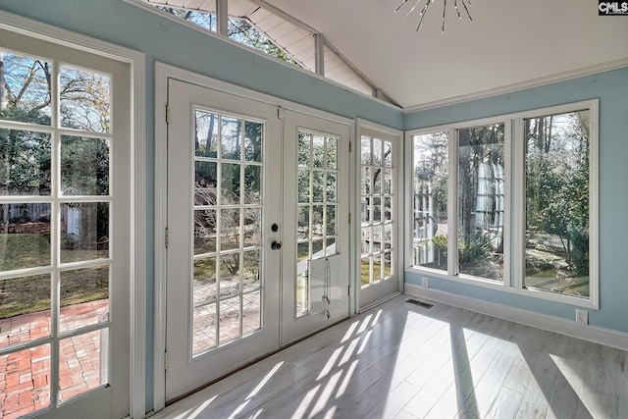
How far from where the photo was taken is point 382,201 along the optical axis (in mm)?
3648

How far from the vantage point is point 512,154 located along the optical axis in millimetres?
3146

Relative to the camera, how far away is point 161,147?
5.90 ft

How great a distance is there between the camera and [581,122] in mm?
2787

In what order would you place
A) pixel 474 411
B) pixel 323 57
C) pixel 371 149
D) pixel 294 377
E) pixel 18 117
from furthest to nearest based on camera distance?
1. pixel 371 149
2. pixel 323 57
3. pixel 294 377
4. pixel 474 411
5. pixel 18 117

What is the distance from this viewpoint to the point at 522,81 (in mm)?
2994

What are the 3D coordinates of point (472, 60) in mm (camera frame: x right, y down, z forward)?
(1532, -1442, 2896)

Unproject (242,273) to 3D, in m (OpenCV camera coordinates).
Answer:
(-0.53, 0.48, 2.25)

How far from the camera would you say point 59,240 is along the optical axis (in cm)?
153

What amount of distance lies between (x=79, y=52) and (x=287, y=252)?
1840 mm

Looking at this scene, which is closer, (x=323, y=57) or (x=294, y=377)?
(x=294, y=377)

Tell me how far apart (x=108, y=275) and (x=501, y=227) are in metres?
3.55

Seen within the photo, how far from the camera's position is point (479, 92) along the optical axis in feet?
10.8

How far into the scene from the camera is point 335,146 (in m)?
2.99

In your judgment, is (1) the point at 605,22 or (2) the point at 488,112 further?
(2) the point at 488,112

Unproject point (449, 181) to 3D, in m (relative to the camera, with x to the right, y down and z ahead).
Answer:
(1.62, -0.34, 3.58)

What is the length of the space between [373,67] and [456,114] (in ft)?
3.80

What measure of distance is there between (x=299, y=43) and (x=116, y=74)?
165 cm

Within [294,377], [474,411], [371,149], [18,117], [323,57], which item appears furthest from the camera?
[371,149]

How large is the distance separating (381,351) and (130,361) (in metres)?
1.81

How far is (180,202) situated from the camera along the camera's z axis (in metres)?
1.89

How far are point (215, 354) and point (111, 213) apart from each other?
1159 millimetres

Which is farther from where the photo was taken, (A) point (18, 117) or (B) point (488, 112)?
(B) point (488, 112)
